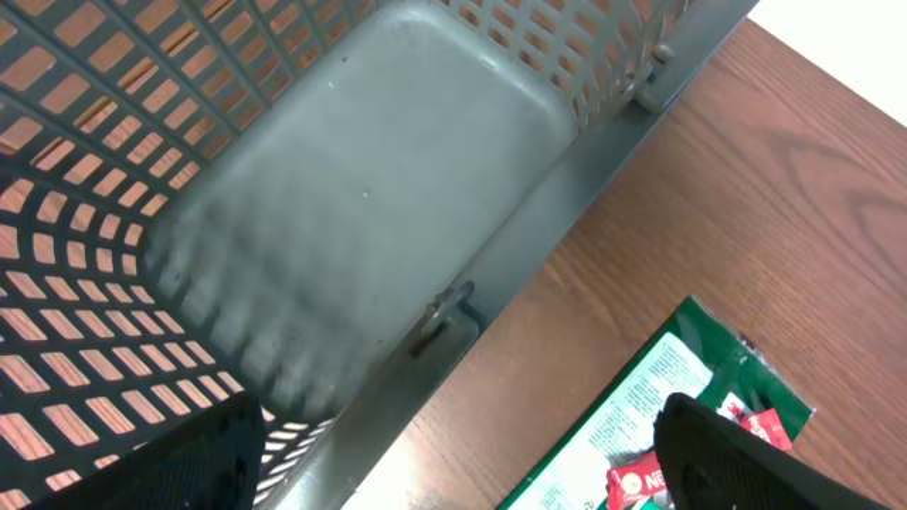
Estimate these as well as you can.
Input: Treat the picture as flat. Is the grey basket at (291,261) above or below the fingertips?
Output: Above.
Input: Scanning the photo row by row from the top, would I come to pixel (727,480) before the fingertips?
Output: No.
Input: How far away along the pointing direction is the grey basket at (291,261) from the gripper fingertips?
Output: Approx. 0.287 m.
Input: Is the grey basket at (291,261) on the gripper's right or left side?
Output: Left.
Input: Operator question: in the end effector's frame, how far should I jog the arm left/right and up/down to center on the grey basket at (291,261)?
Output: Left 0.144 m and down 0.108 m.
